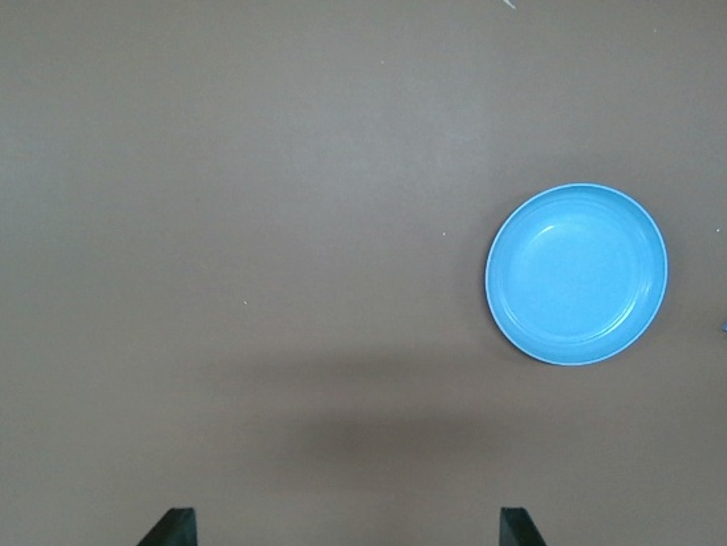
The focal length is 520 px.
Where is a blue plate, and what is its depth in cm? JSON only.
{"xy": [577, 262], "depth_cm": 57.0}
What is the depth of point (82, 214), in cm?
57.3
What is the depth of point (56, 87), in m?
0.550
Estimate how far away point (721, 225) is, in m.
0.565
